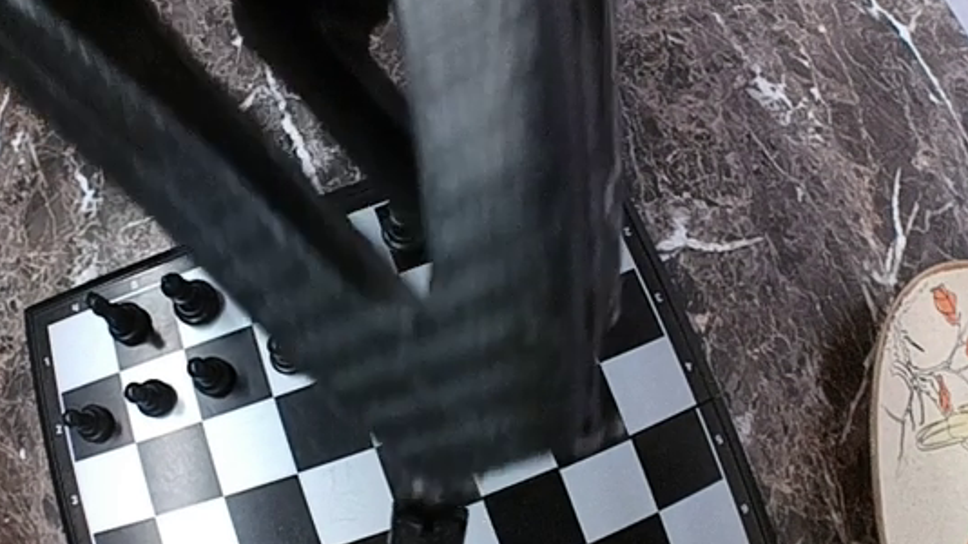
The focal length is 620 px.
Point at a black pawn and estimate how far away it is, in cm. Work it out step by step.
Pixel: (194, 298)
Endpoints: (165, 294), (220, 308)
Apparent size = sqrt((220 - 165)^2 + (308 - 294)^2) = 57 px
True size ≈ 2.3 cm
Depth = focal length * true size / apparent size = 620 * 2.3 / 57 = 25.0 cm
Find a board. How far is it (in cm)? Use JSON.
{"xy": [211, 519], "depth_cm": 22.4}
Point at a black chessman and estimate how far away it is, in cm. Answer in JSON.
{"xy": [154, 396], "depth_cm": 23.1}
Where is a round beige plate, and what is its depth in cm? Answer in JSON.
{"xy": [939, 374], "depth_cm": 23.6}
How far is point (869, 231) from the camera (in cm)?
27.1
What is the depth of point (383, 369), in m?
0.05
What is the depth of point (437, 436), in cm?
5.5
